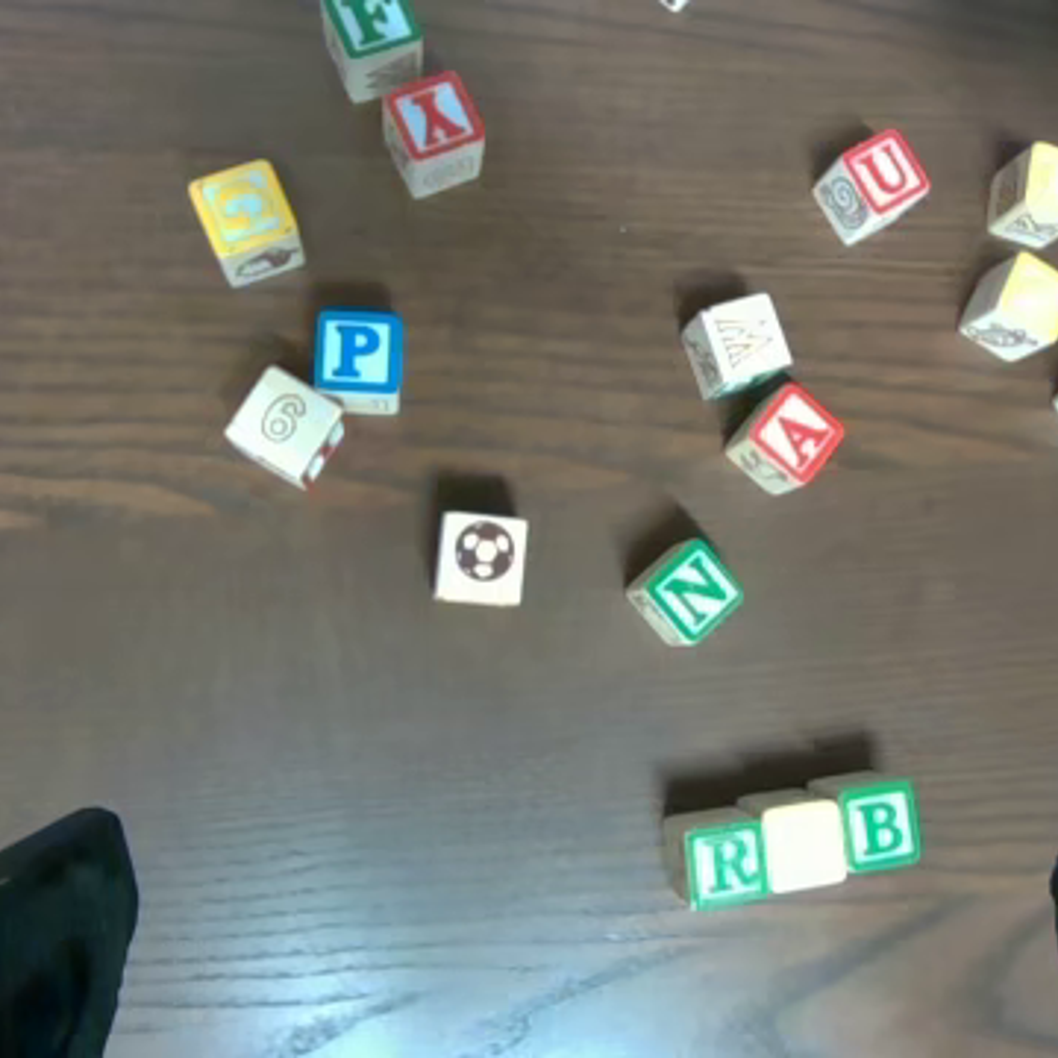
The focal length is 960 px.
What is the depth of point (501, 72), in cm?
39.6
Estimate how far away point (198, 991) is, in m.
0.333
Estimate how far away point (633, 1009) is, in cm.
35.9
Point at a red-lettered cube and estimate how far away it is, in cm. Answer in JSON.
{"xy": [792, 436], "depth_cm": 36.7}
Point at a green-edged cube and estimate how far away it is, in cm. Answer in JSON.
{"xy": [686, 592], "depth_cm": 35.3}
